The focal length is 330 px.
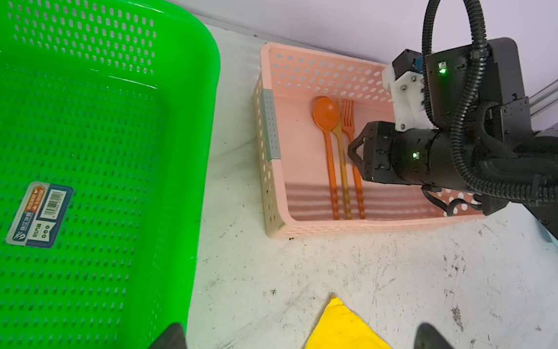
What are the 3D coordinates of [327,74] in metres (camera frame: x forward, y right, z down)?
(0.441, 0.067, -0.129)

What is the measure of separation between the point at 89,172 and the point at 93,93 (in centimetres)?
9.0

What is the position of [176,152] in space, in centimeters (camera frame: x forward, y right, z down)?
(34.3, -10.2, -2.2)

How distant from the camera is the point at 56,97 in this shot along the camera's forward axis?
363 millimetres

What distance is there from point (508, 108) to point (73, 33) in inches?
16.24

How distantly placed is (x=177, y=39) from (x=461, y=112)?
0.284 m

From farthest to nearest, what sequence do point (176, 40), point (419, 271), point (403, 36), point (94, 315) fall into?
point (403, 36), point (419, 271), point (176, 40), point (94, 315)

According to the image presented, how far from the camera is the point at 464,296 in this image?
446 millimetres

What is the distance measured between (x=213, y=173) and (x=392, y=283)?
25.8 centimetres

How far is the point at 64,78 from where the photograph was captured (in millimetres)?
375

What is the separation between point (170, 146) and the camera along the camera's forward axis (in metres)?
0.368

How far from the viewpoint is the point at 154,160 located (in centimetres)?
37.0

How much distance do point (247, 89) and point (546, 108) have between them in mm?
708

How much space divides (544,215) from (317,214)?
23.9 cm

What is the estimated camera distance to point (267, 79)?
364 millimetres

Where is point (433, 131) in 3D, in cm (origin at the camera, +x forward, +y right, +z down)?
(31.7, 15.5, -4.0)

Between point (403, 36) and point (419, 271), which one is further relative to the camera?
point (403, 36)

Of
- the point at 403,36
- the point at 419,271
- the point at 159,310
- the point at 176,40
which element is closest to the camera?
the point at 159,310

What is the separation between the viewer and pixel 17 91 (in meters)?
0.352

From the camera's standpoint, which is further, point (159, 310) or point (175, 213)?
point (175, 213)

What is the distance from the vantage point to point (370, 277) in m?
0.409

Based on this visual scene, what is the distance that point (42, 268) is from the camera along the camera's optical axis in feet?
1.001

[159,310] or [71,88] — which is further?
[71,88]
